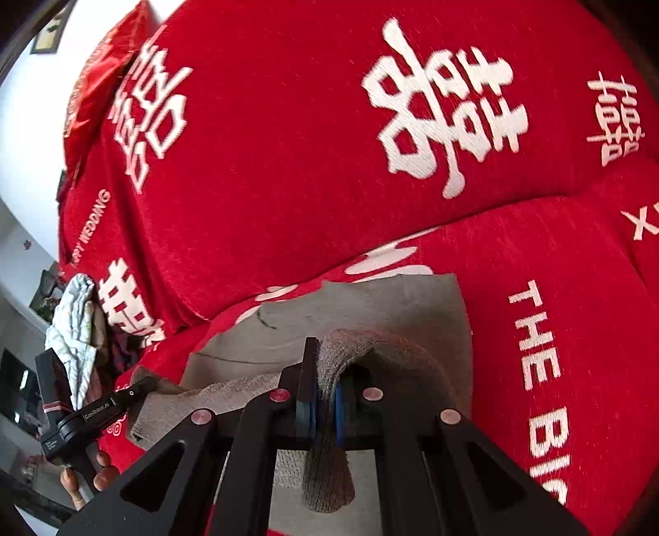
Operator: ok so point <440, 97> and point <289, 299>, which one is further away from the camera in this shot
Answer in JSON.
Robot: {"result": "point <289, 299>"}
Operator: Who is nearer to the camera, point <207, 239> or point <374, 212>? Answer in JSON.
Robot: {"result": "point <374, 212>"}
Operator: From where this photo was taken, how far away is point <376, 310>? I need it in mm. Roughly is fine. Answer in JSON.
Robot: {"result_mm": 262}
Operator: Assess if point <488, 205> is at a larger distance from the camera than point <431, 112>. Answer in JSON.
Robot: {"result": true}
Operator: How distant is point <207, 239> from point <376, 310>? I need it in mm. Roughly is fine. Answer in JSON.
Robot: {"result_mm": 267}
Operator: What distance separates point <440, 97> from point <374, 212>? I need it in mm. Roughly is fine. Answer in JSON.
Robot: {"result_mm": 157}
